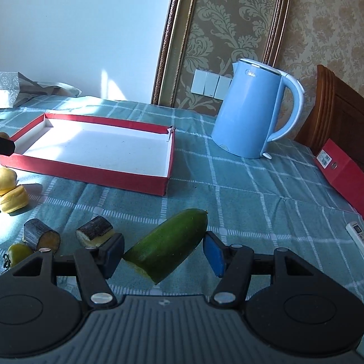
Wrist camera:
Question: Range to pixel column 180, row 343? Reply in plain English.
Answer: The depth at pixel column 180, row 343 is 39 mm.

Question: Range to the blue kettle at column 252, row 112? Reply in plain English.
Answer: The depth at the blue kettle at column 252, row 112 is 445 mm.

Question: Range to the red tray at column 87, row 173? Reply in plain English.
Answer: The depth at the red tray at column 87, row 173 is 285 mm.

